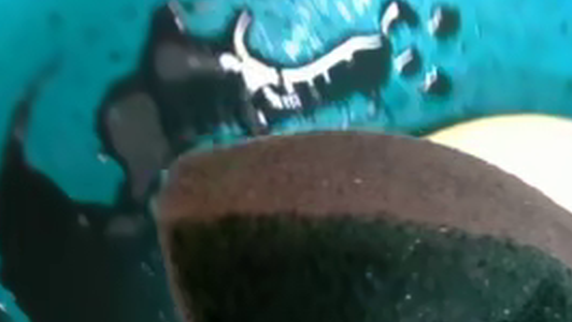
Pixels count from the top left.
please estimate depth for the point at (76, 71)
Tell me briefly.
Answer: 25.0 cm from the camera.
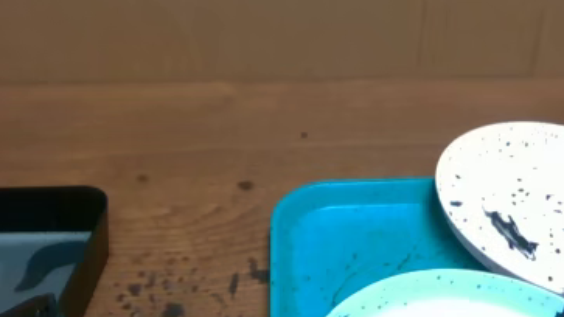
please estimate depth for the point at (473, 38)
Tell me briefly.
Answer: 59.3 cm from the camera.
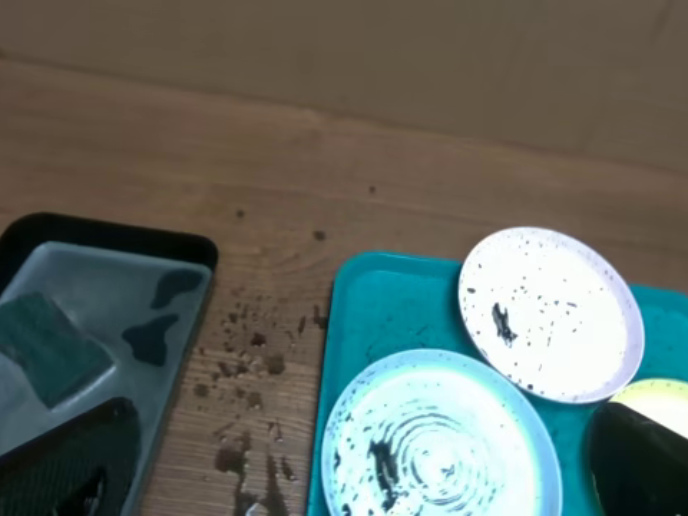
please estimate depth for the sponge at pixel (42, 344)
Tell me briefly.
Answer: 36.8 cm from the camera.
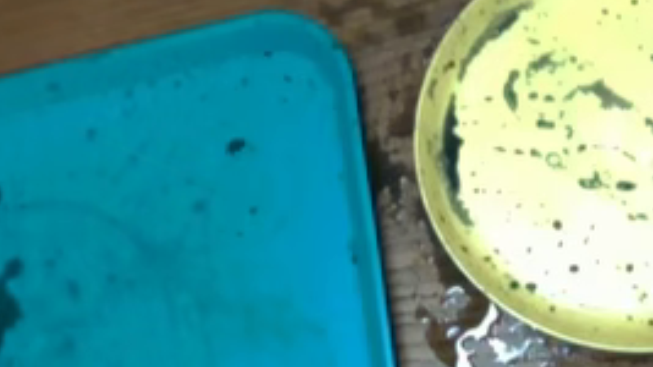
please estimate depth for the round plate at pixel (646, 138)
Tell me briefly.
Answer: 34.0 cm from the camera.
